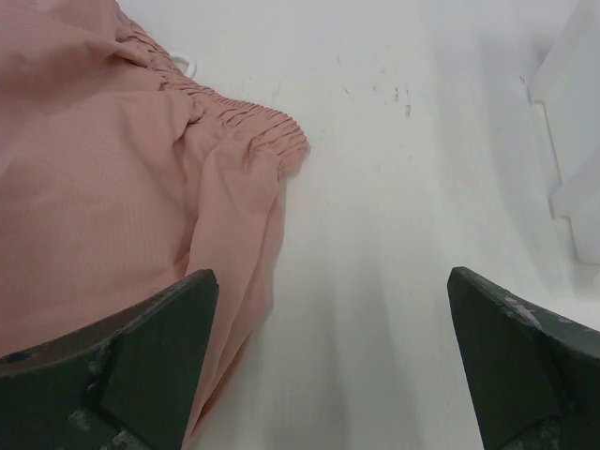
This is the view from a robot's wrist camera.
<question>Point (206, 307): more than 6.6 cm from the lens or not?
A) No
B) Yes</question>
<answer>B</answer>
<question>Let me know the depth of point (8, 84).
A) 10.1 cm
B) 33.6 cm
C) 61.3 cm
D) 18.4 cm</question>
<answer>D</answer>
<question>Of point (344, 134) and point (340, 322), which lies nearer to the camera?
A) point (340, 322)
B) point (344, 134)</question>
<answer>A</answer>
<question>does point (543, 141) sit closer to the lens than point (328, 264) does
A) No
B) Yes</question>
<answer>A</answer>
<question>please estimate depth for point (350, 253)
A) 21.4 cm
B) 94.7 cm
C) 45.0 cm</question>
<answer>A</answer>
